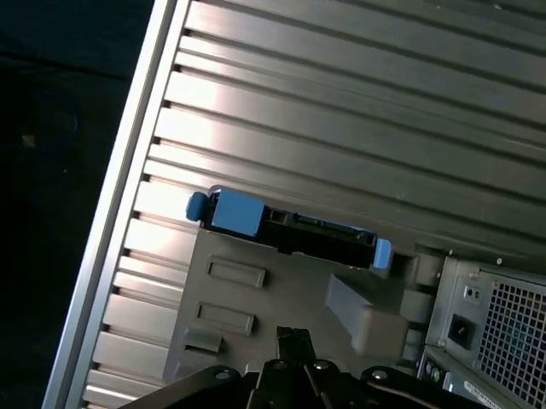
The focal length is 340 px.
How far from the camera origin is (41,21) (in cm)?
113.2

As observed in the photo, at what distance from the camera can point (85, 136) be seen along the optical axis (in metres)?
1.125

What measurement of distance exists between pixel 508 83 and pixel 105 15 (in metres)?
1.252

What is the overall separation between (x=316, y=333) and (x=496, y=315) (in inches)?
6.23

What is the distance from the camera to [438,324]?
33.5cm

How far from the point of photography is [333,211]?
348 millimetres

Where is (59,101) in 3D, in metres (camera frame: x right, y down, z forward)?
(-0.724, -0.362, 1.128)

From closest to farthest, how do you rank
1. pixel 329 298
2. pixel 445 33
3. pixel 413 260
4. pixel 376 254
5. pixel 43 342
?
1. pixel 376 254
2. pixel 413 260
3. pixel 329 298
4. pixel 445 33
5. pixel 43 342

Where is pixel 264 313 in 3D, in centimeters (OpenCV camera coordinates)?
(-0.9, 10.4, 33.5)

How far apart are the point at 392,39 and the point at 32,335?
1.336m

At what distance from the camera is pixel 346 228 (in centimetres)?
19.6

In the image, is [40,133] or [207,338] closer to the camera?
[207,338]

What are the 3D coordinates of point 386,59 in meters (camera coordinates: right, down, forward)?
(0.120, -0.158, 0.354)

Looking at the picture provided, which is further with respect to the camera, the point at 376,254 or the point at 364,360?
the point at 364,360

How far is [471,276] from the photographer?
311 mm

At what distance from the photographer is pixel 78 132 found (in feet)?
3.692

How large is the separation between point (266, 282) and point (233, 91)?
0.652 ft

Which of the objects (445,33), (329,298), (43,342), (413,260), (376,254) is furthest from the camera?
(43,342)

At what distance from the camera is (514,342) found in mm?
249

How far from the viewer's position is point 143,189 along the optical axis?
0.345 m

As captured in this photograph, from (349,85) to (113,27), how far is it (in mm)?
1114

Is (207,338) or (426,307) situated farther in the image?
(426,307)

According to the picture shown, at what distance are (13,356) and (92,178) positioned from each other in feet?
2.117
